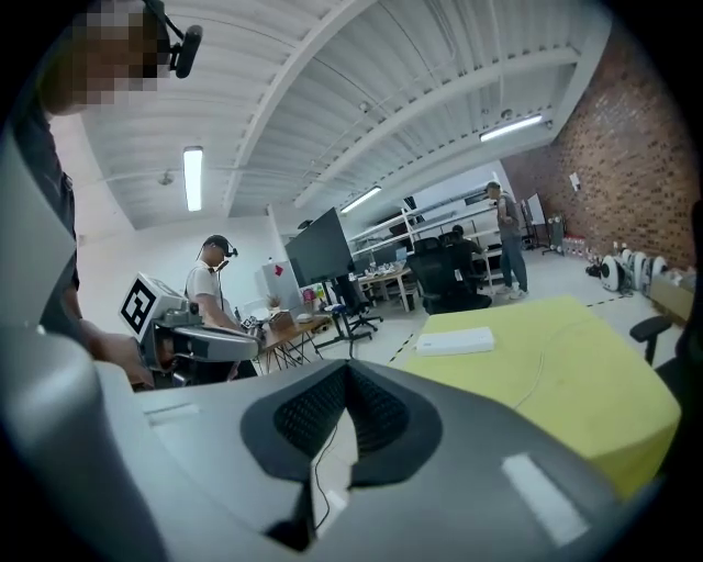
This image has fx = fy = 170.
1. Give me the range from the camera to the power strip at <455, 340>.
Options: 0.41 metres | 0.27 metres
0.41 metres
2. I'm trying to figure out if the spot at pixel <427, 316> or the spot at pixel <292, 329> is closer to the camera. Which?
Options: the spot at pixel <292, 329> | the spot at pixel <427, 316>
the spot at pixel <292, 329>
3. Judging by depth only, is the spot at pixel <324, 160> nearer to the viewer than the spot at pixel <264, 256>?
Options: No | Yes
Yes
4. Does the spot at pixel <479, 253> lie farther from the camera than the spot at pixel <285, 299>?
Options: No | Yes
No
